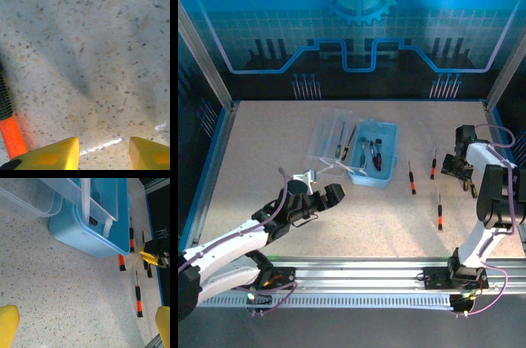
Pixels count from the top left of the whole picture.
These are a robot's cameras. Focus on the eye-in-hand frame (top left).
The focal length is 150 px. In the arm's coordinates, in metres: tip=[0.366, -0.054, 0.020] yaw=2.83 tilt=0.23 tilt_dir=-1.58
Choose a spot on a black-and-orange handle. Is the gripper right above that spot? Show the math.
Black-and-orange handle: pixel (0, 107)
Where the gripper would land: (105, 136)
Error right in the image ≈ -0.066 m
Error up in the image ≈ 0.024 m
Image right, in the arm's axes = (cos(yaw), sin(yaw)) = (cos(2.83), sin(2.83)) = (-0.952, 0.307)
Image up, in the arm's axes = (-sin(yaw), cos(yaw)) = (-0.307, -0.952)
Move = error right × image right + error up × image up = -0.066 × (-0.952, 0.307) + 0.024 × (-0.307, -0.952) = (0.055, -0.043) m
Goal = tip + move = (0.366, -0.054) + (0.055, -0.043) = (0.421, -0.097) m
Length of the move = √(0.055² + (-0.043)²) = 0.070 m
Lined up (within 0.02 m)? 0.070 ≥ 0.02, so no
